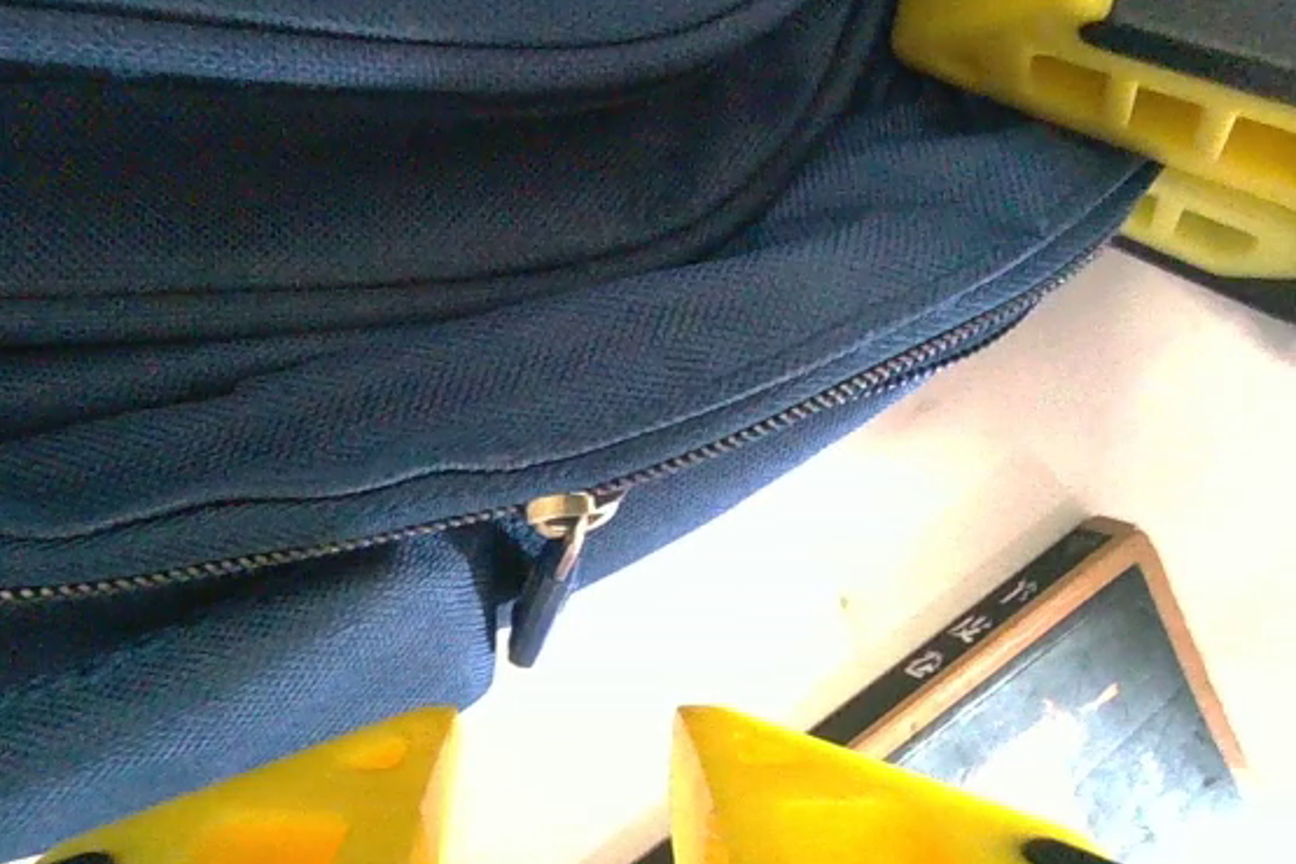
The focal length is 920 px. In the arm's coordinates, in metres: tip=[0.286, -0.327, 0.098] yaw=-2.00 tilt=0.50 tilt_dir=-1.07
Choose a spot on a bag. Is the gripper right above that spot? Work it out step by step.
Bag: pixel (288, 216)
Where the gripper would land: (432, 582)
Offset right in the image ~ -0.025 m
Offset up in the image ~ 0.058 m
Image right, in the arm's axes = (cos(yaw), sin(yaw)) = (cos(-2.00), sin(-2.00)) = (-0.416, -0.909)
Image up, in the arm's axes = (-sin(yaw), cos(yaw)) = (0.909, -0.416)
Move = offset right * image right + offset up * image up = -0.025 * (-0.416, -0.909) + 0.058 * (0.909, -0.416) = (0.063, -0.001) m
Goal = tip + move = (0.286, -0.327) + (0.063, -0.001) = (0.349, -0.328) m
Length of the move = sqrt(0.063**2 + (-0.001)**2) = 0.063 m
Lined up (within 0.02 m)? 0.063 >= 0.02, so no
